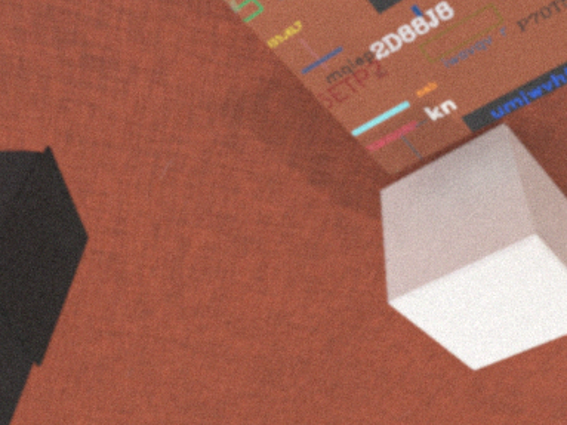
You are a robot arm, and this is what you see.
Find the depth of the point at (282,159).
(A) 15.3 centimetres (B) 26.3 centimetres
B

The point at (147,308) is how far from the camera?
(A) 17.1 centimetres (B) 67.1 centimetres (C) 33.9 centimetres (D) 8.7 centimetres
C

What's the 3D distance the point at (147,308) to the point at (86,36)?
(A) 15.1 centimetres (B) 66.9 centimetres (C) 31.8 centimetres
A

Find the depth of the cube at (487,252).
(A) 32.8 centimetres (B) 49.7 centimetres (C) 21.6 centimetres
C

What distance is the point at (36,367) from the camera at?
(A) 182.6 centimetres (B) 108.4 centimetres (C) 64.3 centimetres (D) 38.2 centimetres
D

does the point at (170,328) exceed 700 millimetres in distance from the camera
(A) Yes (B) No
B

